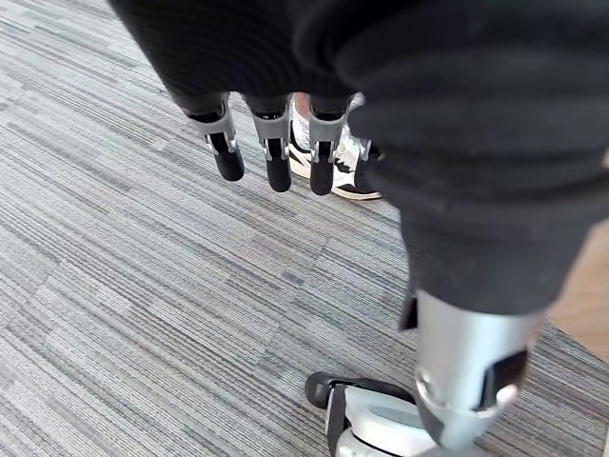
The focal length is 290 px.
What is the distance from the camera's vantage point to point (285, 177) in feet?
0.61

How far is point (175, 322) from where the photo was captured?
552 mm

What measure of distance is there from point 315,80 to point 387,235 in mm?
586

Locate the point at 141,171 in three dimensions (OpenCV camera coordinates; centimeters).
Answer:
(-40.4, -15.1, 67.9)

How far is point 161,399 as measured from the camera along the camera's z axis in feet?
1.65

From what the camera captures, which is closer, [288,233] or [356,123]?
[356,123]

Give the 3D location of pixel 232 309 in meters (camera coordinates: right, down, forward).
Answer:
(-0.158, 0.144, 0.564)

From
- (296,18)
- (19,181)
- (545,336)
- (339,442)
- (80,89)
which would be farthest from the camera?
(80,89)

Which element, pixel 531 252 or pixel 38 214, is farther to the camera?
pixel 38 214

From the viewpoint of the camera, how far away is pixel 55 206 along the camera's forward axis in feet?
2.10

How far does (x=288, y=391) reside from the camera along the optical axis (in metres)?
0.51

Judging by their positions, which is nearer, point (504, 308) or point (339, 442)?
point (504, 308)

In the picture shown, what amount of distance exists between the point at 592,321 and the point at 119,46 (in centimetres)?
127.3

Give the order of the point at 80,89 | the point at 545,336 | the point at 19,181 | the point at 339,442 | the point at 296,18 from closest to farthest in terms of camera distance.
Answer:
the point at 296,18, the point at 339,442, the point at 545,336, the point at 19,181, the point at 80,89

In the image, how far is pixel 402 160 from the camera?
6.1 cm

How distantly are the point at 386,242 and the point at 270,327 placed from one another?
29.8cm

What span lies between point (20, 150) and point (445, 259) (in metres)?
1.00

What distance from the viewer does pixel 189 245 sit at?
0.61 meters

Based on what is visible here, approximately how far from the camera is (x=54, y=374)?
512 mm

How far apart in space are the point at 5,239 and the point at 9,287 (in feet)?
0.37

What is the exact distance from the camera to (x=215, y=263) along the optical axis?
1.964 feet

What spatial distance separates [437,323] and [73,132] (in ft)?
3.10

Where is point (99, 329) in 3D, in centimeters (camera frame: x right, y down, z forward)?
(-40.4, 17.7, 54.4)
